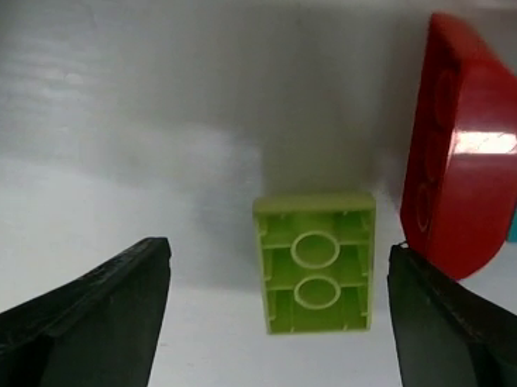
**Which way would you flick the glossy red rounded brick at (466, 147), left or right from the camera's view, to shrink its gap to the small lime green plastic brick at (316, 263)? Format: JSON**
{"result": "left"}

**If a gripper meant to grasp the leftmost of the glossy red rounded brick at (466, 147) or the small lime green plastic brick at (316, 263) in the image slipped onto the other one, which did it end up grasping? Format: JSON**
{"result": "the glossy red rounded brick"}

